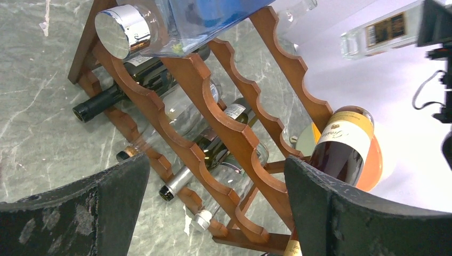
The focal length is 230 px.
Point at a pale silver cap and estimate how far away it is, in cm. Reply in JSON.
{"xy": [120, 21], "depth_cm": 15.5}
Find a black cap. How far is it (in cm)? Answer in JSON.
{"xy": [165, 193], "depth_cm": 41.0}
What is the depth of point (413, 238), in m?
0.049
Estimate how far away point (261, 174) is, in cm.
28.8
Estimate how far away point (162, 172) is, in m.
0.432
